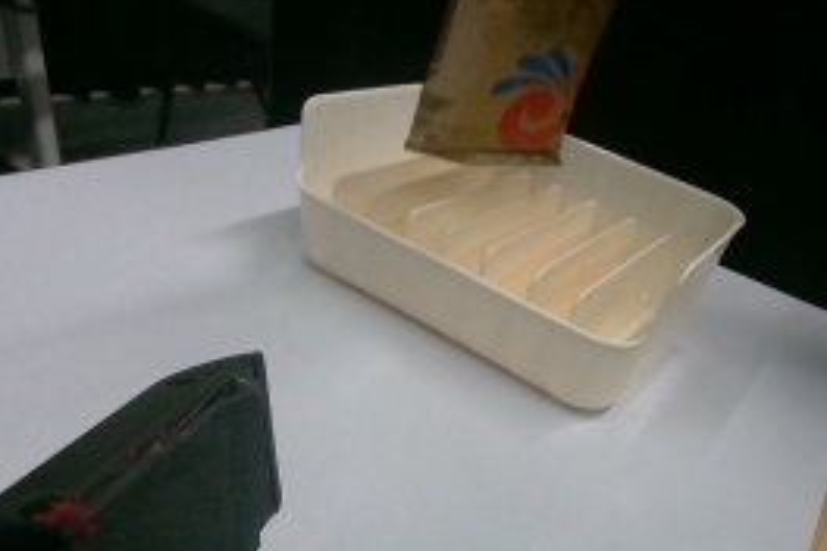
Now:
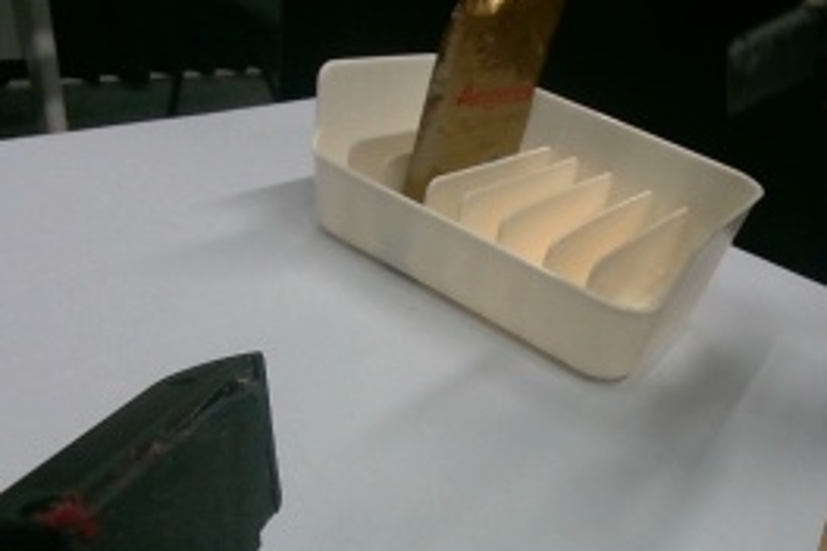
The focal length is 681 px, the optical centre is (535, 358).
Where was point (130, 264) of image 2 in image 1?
[119, 303]
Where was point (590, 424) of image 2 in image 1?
[576, 454]
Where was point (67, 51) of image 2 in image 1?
[57, 70]
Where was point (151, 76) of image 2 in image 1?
[142, 91]
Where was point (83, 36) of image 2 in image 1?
[73, 53]
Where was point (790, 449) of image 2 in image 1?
[775, 473]
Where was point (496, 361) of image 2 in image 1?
[483, 392]
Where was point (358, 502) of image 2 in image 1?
[346, 543]
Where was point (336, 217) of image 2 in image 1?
[324, 250]
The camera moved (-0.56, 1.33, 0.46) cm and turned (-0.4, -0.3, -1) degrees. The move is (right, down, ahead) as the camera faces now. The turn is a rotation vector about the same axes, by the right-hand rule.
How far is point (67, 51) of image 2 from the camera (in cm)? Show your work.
In image 1: (57, 70)
Lens distortion: small
Corrected for the turn = (57, 70) rotated by (0.4, 0.3, 1) degrees = (66, 57)
Shift in y = 57 - 51 = 6 px, too small to triangulate
Estimated depth ~ 198.4 cm
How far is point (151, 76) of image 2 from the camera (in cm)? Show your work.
In image 1: (142, 91)
Lens distortion: small
Corrected for the turn = (142, 91) rotated by (0.4, 0.3, 1) degrees = (150, 80)
Shift in y = 80 - 76 = 4 px, too small to triangulate
Estimated depth ~ 219.1 cm
